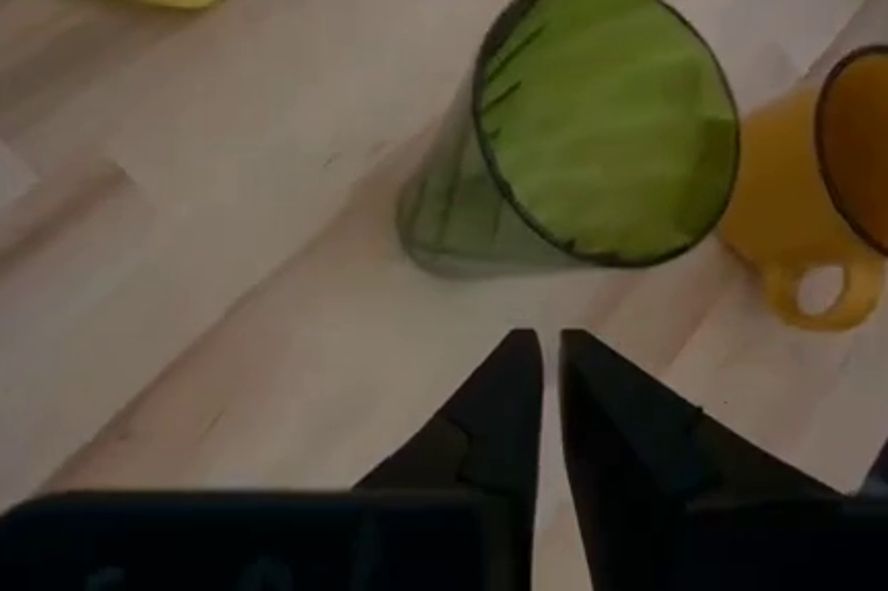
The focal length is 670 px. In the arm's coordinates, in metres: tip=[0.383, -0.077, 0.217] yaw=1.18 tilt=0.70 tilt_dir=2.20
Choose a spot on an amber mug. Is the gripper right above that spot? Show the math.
Amber mug: at (870, 161)
Spot straight below the gripper: (324, 391)
Offset right in the picture ≈ 0.287 m
Offset up in the picture ≈ 0.130 m
Picture right, in the arm's axes = (cos(yaw), sin(yaw)) = (cos(1.18), sin(1.18)) = (0.381, 0.925)
Picture up, in the arm's axes = (-sin(yaw), cos(yaw)) = (-0.925, 0.381)
Move = offset right · picture right + offset up · picture up = 0.287 · (0.381, 0.925) + 0.130 · (-0.925, 0.381) = (-0.011, 0.315) m
New position = tip + move = (0.383, -0.077) + (-0.011, 0.315) = (0.372, 0.238) m
Distance to move = √((-0.011)² + 0.315²) = 0.315 m
Lined up (within 0.02 m)? 0.315 ≥ 0.02, so no
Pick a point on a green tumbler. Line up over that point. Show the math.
Green tumbler: at (573, 132)
Spot straight below the gripper: (324, 391)
Offset right in the picture ≈ 0.076 m
Offset up in the picture ≈ 0.101 m
Picture right, in the arm's axes = (cos(yaw), sin(yaw)) = (cos(1.18), sin(1.18)) = (0.381, 0.925)
Picture up, in the arm's axes = (-sin(yaw), cos(yaw)) = (-0.925, 0.381)
Move = offset right · picture right + offset up · picture up = 0.076 · (0.381, 0.925) + 0.101 · (-0.925, 0.381) = (-0.064, 0.109) m
New position = tip + move = (0.383, -0.077) + (-0.064, 0.109) = (0.319, 0.032) m
Distance to move = √((-0.064)² + 0.109²) = 0.126 m
Lined up to begin with (within 0.02 m)? 0.126 ≥ 0.02, so no
